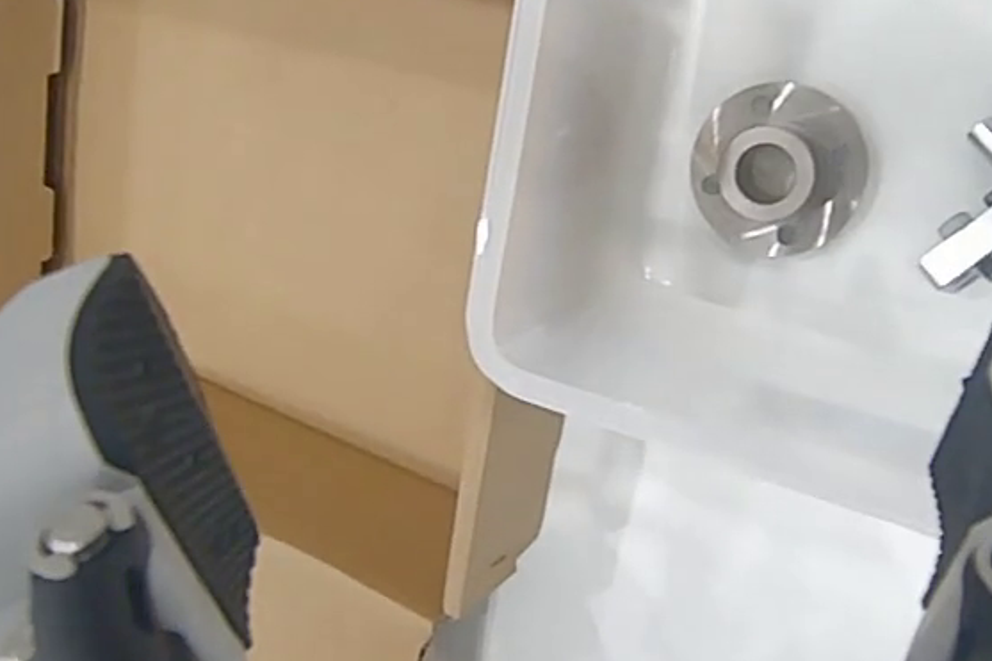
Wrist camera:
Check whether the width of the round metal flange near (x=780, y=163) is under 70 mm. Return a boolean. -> true
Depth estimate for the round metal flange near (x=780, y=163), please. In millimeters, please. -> 261 mm
